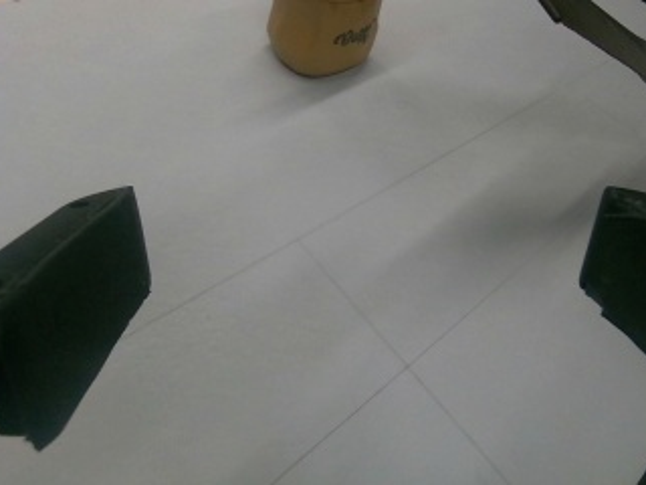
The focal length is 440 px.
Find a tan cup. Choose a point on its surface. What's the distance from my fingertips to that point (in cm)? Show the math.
Where the fingertips would meet: at (356, 223), depth ≈ 10.8 cm
Tan cup: at (324, 31), depth ≈ 30.4 cm
Ahead = object depth − fingertip depth = 30.4 − 10.8 = 19.6 cm
Right of the fingertips ≈ -1.4 cm
Down from the fingertips ≈ -14.2 cm
Straight-line distance = √(ahead² + right² + down²) = √(19.6² + (-1.4)² + (-14.2)²) = 24.2 cm
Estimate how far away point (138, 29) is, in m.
0.34
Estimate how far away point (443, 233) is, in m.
0.27
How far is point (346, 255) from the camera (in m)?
0.25
